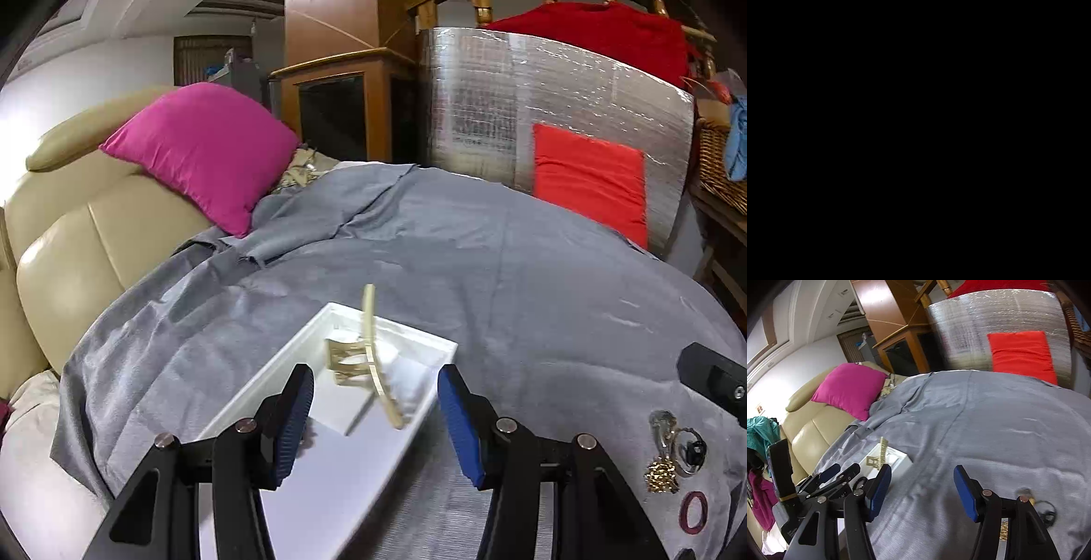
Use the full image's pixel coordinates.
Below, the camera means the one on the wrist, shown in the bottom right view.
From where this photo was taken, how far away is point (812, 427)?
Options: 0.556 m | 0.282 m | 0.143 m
0.556 m
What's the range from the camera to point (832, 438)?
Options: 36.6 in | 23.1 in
23.1 in
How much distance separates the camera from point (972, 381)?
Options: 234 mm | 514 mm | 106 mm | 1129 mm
514 mm
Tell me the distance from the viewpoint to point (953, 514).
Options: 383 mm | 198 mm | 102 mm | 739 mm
198 mm
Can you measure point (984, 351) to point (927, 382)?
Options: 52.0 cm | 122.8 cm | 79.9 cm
52.0 cm
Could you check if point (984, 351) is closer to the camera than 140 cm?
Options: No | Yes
Yes
